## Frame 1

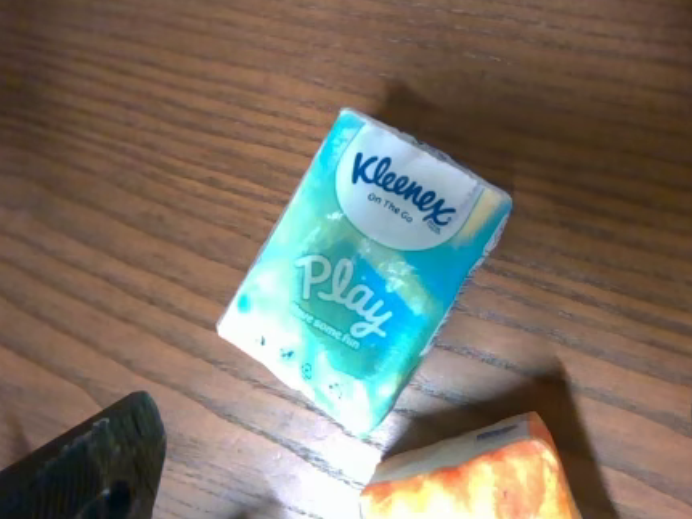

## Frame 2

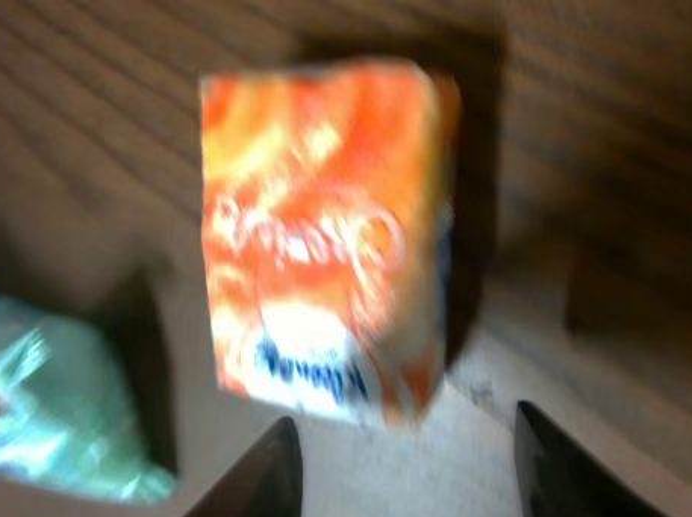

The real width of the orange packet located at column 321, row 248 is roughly 56 millimetres.
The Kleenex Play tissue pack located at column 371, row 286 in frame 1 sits 133 millimetres from the camera.
